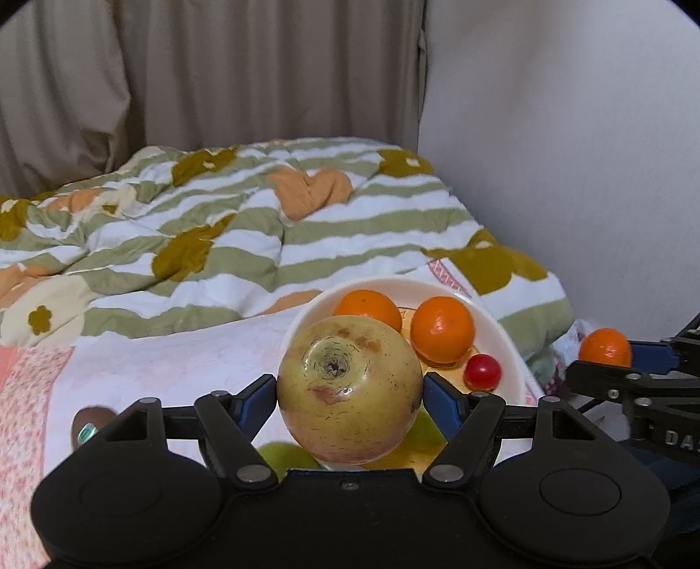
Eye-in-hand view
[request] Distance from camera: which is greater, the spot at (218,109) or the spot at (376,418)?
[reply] the spot at (218,109)
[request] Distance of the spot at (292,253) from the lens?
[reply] approx. 67.6 cm
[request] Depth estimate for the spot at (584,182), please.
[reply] approx. 56.8 cm
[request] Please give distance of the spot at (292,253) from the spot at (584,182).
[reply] approx. 68.8 cm
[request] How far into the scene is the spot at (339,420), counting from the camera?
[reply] approx. 12.0 cm
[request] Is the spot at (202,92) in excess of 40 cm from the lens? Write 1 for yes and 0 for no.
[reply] 1
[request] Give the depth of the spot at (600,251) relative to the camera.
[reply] approx. 57.6 cm
